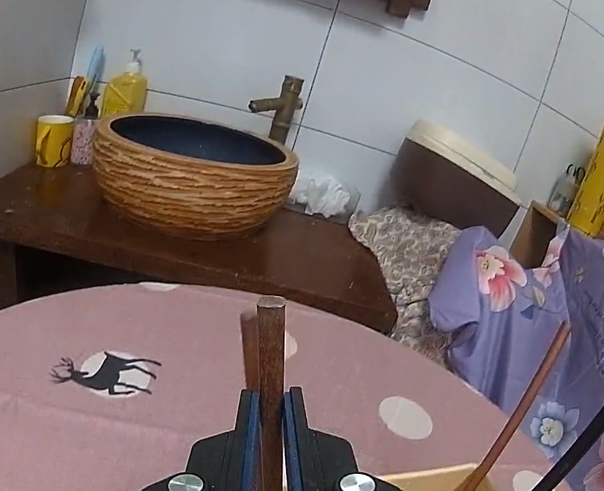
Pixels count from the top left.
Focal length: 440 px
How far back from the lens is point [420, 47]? It's roughly 37.8 inches from the lens.
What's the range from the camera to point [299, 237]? I'd say 33.6 inches.
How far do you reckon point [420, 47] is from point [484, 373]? It's about 29.6 inches.
